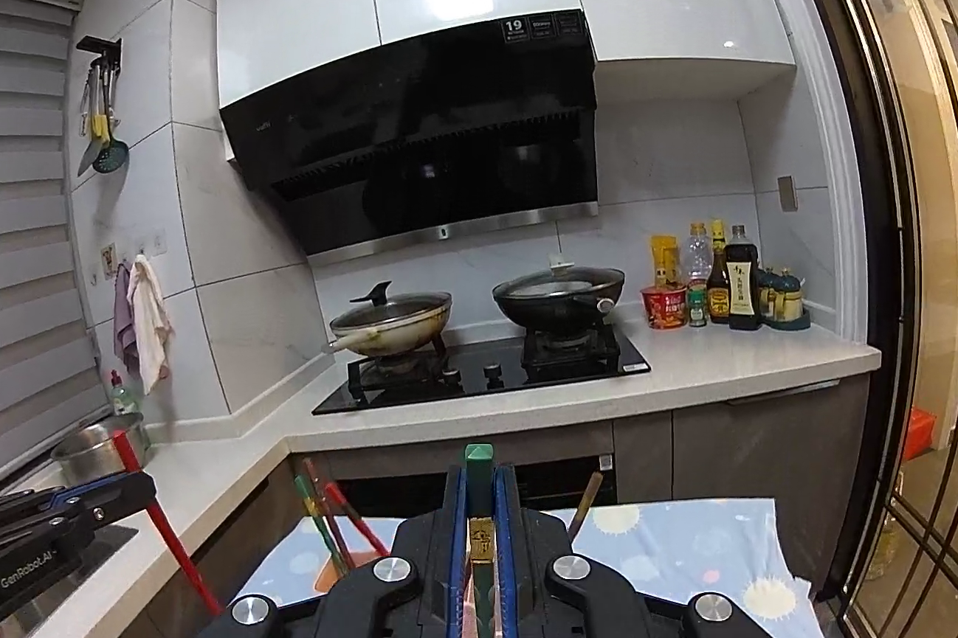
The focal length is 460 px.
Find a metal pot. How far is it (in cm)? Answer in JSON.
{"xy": [391, 326], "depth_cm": 104.5}
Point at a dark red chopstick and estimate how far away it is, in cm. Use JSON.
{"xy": [157, 515], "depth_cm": 16.7}
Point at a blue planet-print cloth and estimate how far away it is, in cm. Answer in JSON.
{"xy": [674, 549], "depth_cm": 49.1}
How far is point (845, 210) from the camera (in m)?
0.740
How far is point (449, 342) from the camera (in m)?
1.407
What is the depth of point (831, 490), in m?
0.851
